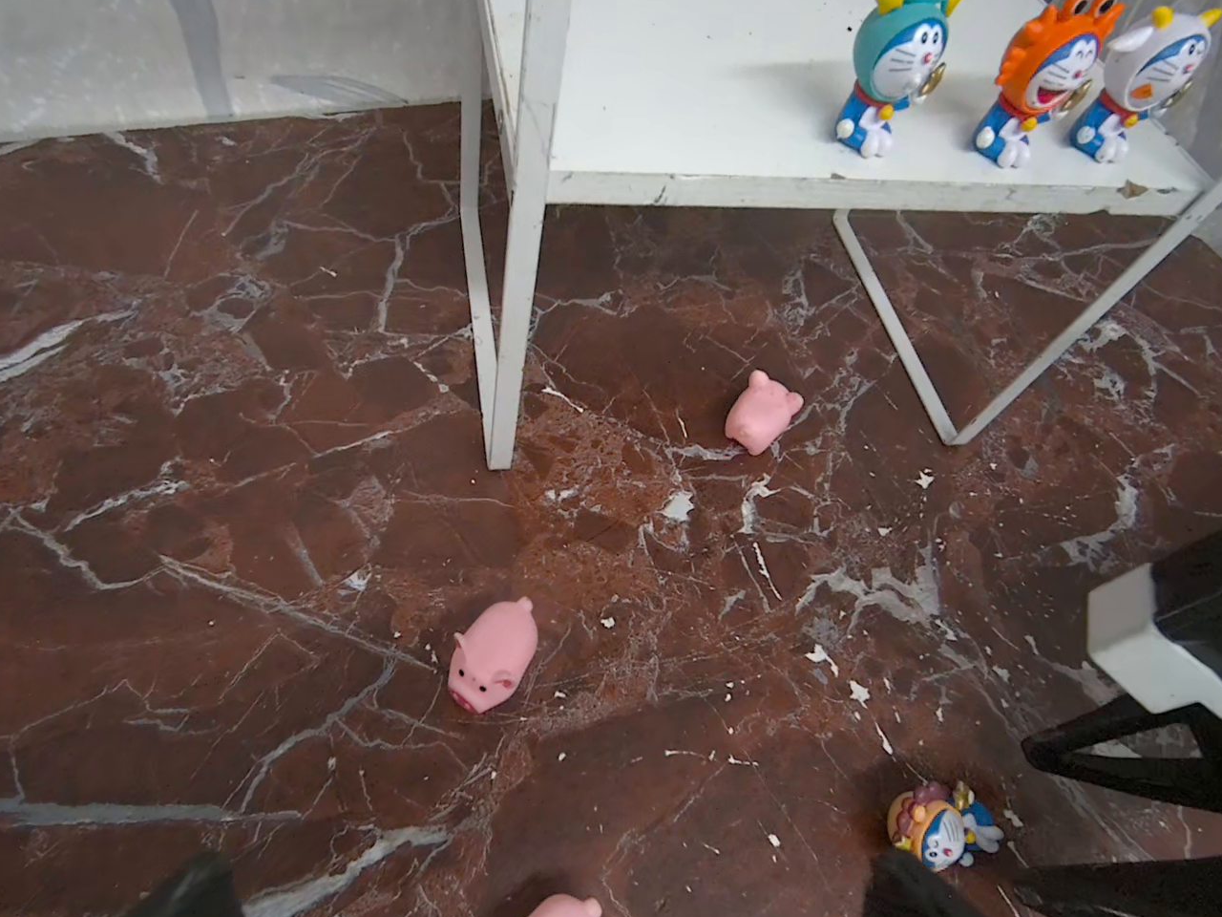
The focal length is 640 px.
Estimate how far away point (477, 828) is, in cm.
26.8
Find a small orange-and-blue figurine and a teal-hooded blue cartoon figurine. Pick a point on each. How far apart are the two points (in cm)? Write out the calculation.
Small orange-and-blue figurine: pixel (1048, 60), depth ≈ 22.0 cm
Teal-hooded blue cartoon figurine: pixel (902, 36), depth ≈ 20.8 cm
Offset across the image ≈ 5.7 cm
Depth offset = 22.0 − 20.8 = 1.2 cm
Straight-line distance = √(offset across the image² + depth offset²) = √(5.7² + 1.2²) = 5.8 cm
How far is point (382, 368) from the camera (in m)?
0.375
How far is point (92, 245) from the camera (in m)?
0.392
